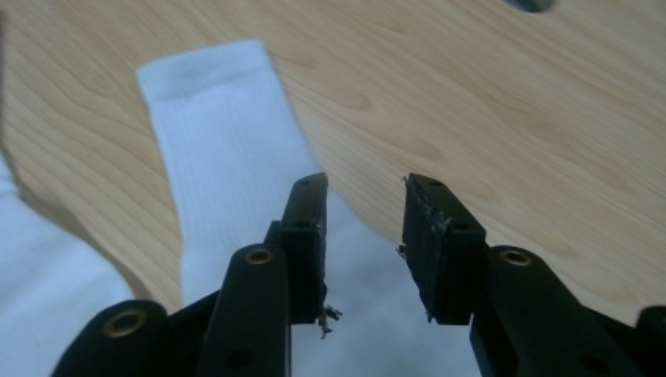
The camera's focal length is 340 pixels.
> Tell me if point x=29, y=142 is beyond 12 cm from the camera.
Yes
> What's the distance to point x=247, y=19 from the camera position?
The z-distance from the camera to point x=247, y=19 is 21.1 cm.
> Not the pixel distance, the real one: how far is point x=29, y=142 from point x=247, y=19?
Point x=29, y=142 and point x=247, y=19 are 13.4 cm apart.
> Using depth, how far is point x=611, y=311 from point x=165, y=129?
Measured in 3D, the distance from point x=611, y=311 to point x=165, y=129 is 24.4 cm.
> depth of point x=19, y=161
Point x=19, y=161 has a depth from the camera of 16.2 cm.
